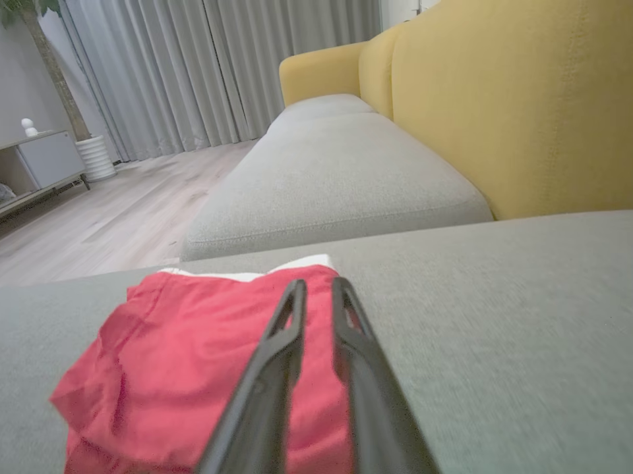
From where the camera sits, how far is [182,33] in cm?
323.4

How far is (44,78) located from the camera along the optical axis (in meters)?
2.864

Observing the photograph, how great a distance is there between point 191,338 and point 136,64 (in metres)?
4.009

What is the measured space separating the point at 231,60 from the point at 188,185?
1.733m

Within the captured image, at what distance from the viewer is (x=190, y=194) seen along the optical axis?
2103 millimetres

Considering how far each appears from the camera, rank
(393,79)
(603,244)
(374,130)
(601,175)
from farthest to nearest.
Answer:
(393,79), (374,130), (601,175), (603,244)

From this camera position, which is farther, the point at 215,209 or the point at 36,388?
the point at 215,209

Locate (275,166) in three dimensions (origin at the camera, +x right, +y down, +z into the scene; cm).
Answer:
(-9.6, -16.4, 78.4)

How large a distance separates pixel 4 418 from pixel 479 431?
312 mm

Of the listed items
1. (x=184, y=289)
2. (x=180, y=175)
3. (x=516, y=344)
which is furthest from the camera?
(x=180, y=175)

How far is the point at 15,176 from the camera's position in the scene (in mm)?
2217

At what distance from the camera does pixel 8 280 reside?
1.379 metres

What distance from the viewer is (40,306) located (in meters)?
0.357

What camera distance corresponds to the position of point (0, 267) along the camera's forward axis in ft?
5.069

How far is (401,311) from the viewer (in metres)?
0.247

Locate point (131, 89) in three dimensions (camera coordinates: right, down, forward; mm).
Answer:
(-1909, -1525, 3433)

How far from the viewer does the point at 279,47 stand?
3.289 m

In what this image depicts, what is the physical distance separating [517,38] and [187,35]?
11.668 feet

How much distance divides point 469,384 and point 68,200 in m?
3.134

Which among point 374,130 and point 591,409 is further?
point 374,130

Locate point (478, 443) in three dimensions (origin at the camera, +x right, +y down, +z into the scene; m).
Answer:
(0.081, 0.103, 0.152)

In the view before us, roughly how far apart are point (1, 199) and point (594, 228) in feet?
9.901

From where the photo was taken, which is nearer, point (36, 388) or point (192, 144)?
point (36, 388)
